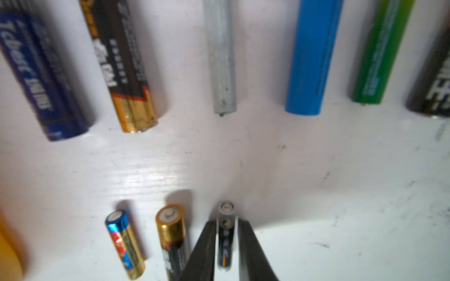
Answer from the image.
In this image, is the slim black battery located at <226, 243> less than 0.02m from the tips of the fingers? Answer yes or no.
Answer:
Yes
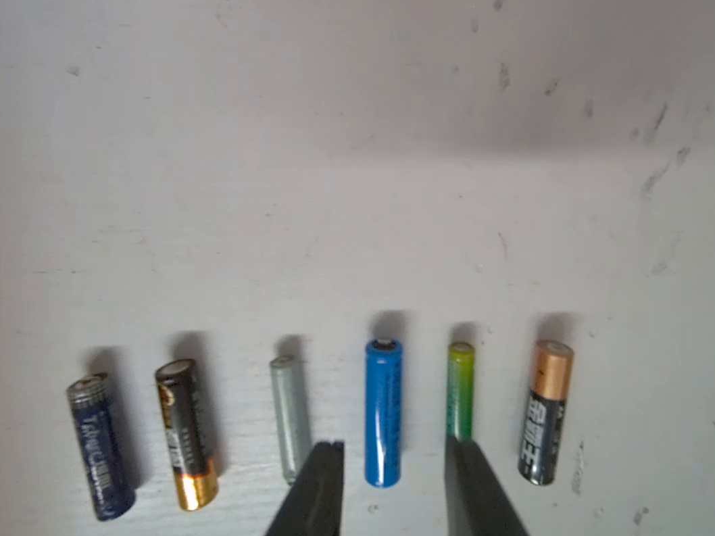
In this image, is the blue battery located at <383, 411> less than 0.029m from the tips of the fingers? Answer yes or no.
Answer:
No
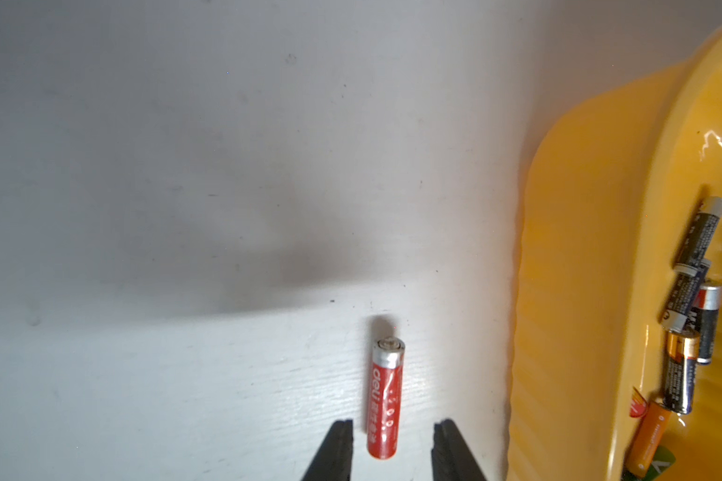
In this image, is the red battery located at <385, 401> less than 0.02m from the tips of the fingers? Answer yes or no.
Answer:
No
